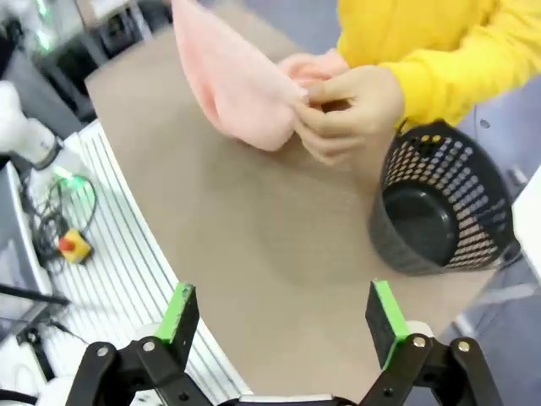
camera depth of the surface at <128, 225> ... 80 centimeters
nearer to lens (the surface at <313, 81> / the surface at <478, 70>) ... the surface at <478, 70>
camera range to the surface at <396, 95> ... 33 centimeters
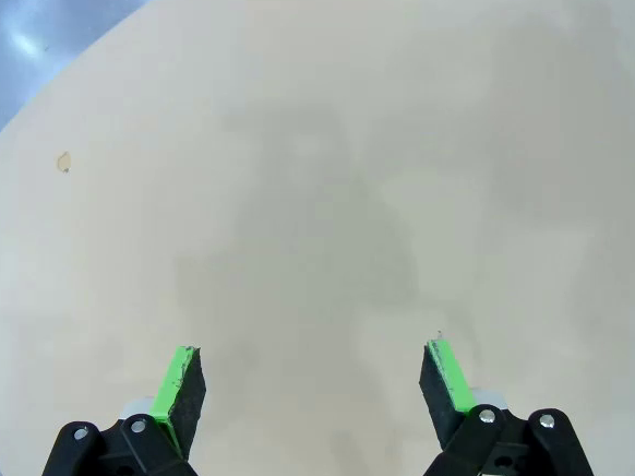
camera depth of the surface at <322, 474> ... 24 centimeters
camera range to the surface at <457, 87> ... 26 centimeters
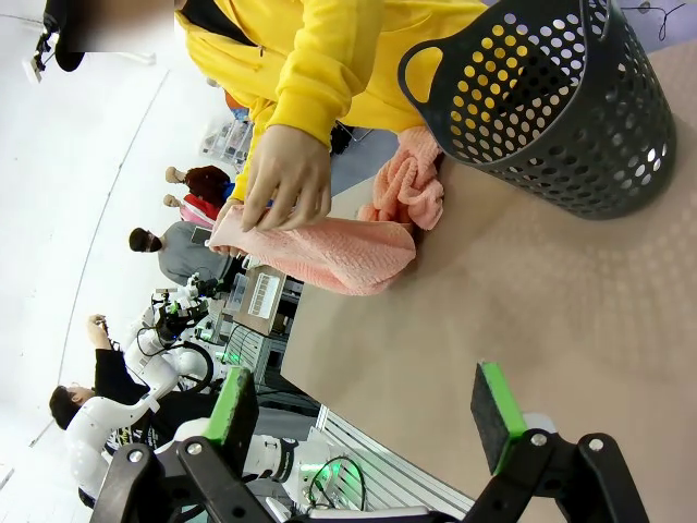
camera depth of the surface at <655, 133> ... 27 centimeters
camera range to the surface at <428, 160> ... 67 centimeters
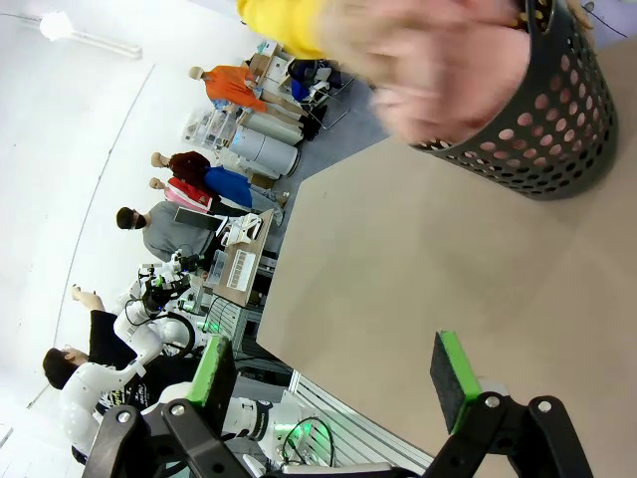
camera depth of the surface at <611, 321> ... 28 centimeters
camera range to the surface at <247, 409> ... 96 centimeters
